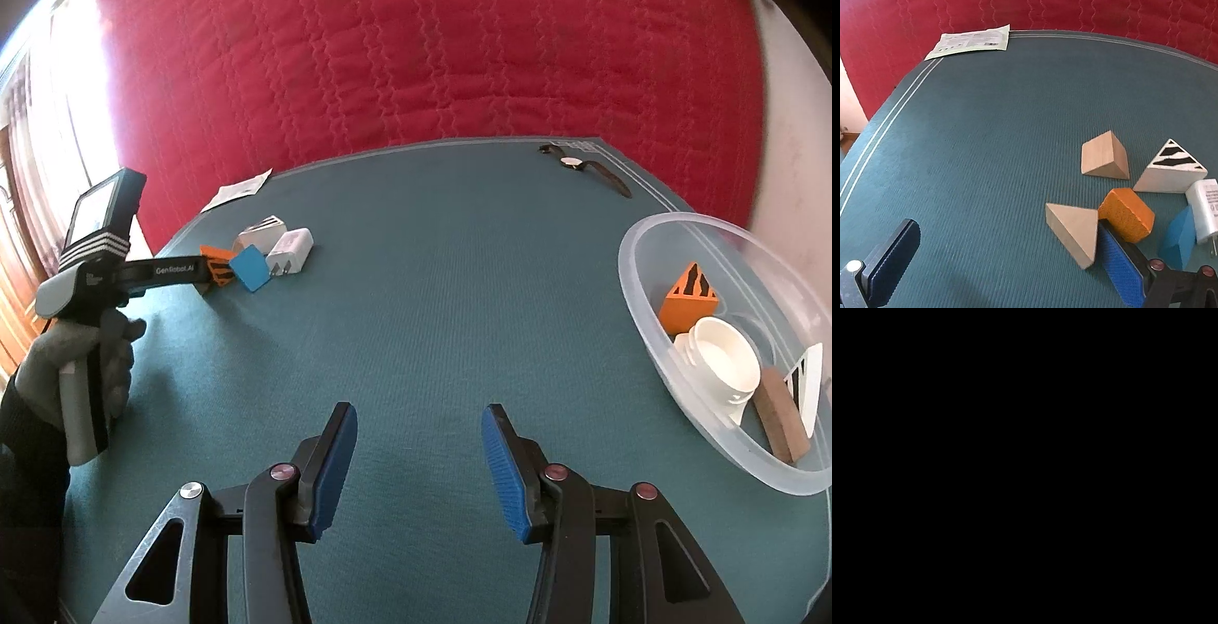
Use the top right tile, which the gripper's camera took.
Operator: Is the orange block at (1125, 215) out past 20 cm from the camera?
Robot: No.
Operator: Could you tell me how far apart the spot at (895, 153) and the orange block at (1125, 215) really are? Tell me briefly.
Robot: Around 19.6 cm.
Operator: what is distance of the plain wooden triangular wedge at (1074, 232) to the camera
Tell me briefly.
Robot: Looks like 9.7 cm.
Operator: Okay, how far behind the blue wedge at (1178, 239) does the teal felt table at (972, 158) sit? Tell me briefly.
Robot: 7.6 cm, approximately.
Operator: Order the spot at (1047, 292) and the spot at (1013, 25) by distance to the camera: which is closest? Tell me briefly.
Robot: The spot at (1047, 292), it seems.
